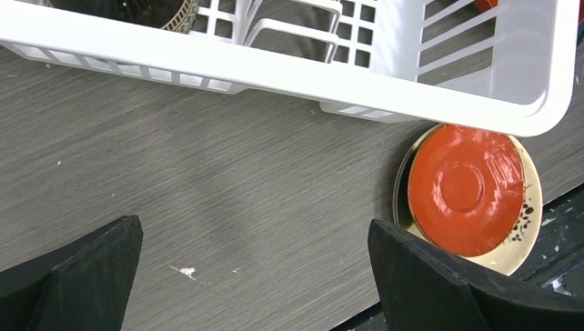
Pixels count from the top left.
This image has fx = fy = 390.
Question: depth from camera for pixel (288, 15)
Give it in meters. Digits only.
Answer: 0.337

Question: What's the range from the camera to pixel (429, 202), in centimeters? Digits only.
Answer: 34.2

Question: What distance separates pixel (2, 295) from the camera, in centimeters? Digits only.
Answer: 6.8

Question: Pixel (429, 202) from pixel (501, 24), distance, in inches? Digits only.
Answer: 5.8

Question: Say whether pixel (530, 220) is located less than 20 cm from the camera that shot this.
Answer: no

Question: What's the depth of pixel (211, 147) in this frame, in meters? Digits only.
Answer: 0.313

